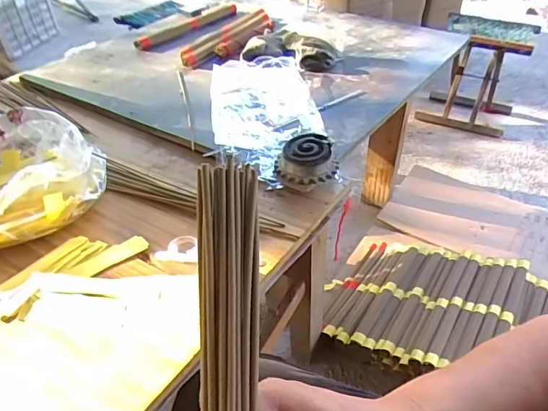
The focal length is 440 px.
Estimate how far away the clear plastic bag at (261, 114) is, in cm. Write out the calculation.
Opposite edges: (268, 59), (268, 185)
True size ~ 21.4 cm
Apparent size = 185 - 59 = 126 px
Depth = focal length * true size / apparent size = 440 * 21.4 / 126 = 74.7 cm
